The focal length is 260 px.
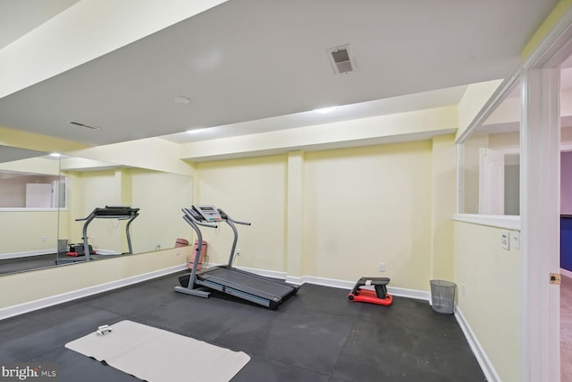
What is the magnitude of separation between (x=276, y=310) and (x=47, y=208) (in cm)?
359

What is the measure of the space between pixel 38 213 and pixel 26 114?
1604 millimetres

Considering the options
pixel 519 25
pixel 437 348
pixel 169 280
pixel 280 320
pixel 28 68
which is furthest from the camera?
pixel 169 280

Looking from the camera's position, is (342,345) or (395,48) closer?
(395,48)

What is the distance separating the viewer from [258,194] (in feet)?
16.6

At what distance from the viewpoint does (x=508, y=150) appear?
2.22 meters

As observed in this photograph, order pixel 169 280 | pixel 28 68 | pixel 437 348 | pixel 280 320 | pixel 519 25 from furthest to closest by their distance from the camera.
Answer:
pixel 169 280, pixel 280 320, pixel 437 348, pixel 28 68, pixel 519 25

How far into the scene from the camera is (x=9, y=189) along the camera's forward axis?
329cm

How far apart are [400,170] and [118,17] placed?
3784 mm

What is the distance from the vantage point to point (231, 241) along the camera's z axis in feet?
17.7

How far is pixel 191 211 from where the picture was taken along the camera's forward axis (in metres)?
4.09

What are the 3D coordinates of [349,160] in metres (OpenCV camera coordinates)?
(1.07, -0.51, 4.35)

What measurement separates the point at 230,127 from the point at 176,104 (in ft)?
5.66

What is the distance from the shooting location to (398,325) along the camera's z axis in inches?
115

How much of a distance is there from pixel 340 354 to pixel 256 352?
0.79 m

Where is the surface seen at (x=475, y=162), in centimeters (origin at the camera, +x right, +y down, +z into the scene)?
(226, -34, 306)

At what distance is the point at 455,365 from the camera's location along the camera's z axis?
222cm

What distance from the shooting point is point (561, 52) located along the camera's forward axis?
1.34 m

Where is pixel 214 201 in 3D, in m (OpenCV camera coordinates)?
(-1.56, 0.23, 5.58)

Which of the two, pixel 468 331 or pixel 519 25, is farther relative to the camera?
pixel 468 331

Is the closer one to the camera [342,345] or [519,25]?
[519,25]

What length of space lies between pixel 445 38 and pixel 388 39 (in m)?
0.32

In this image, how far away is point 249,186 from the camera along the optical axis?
17.0 feet
